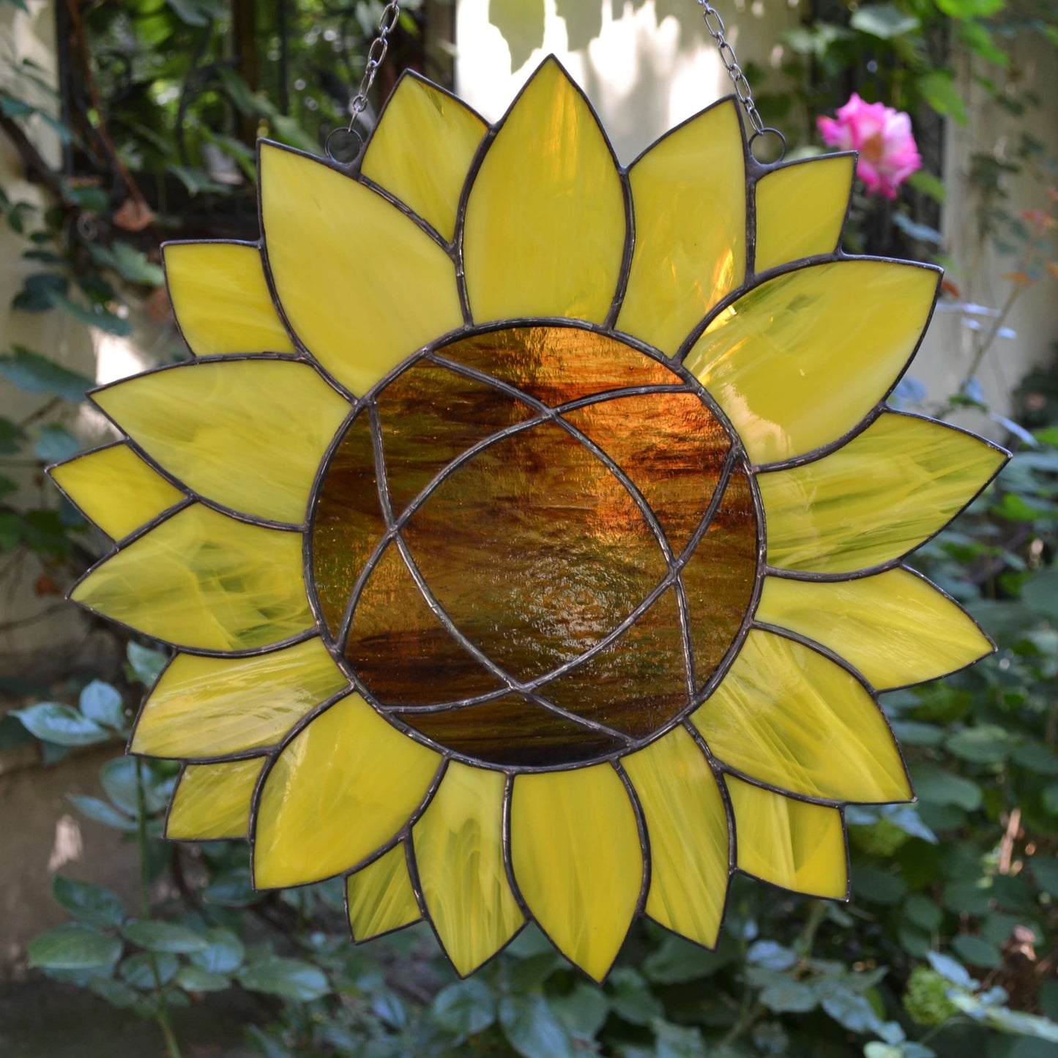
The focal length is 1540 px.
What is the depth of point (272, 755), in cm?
63.9
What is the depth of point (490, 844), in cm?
64.3
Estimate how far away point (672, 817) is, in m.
0.643
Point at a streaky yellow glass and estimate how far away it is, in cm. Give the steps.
Pixel: (545, 209)
Edge pixels: (537, 315), (556, 59)
Span in the image = √((556 - 537)² + (315 - 59)²) = 257 px
Physical span ≈ 10.3 cm
Depth = focal length · physical span / span in the image = 1540 · 10.3 / 257 = 61.7 cm
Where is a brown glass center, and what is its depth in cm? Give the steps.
Pixel: (534, 545)
Edge pixels: (344, 646), (731, 440)
Span in the image = √((731 - 344)² + (646 - 440)²) = 438 px
Physical span ≈ 18.0 cm
Depth = focal length · physical span / span in the image = 1540 · 18.0 / 438 = 63.3 cm
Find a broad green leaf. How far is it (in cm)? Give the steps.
Pixel: (74, 948)
Edge pixels: (28, 949), (121, 948)
Span in the image = √((121 - 28)² + (949 - 948)²) = 93 px
Physical span ≈ 4.7 cm
Depth = focal length · physical span / span in the image = 1540 · 4.7 / 93 = 77.8 cm
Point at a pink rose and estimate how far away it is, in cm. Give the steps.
Pixel: (874, 143)
Edge pixels: (840, 109), (907, 178)
Span in the image = √((907 - 840)² + (178 - 109)²) = 96 px
Physical span ≈ 5.9 cm
Depth = focal length · physical span / span in the image = 1540 · 5.9 / 96 = 94.6 cm
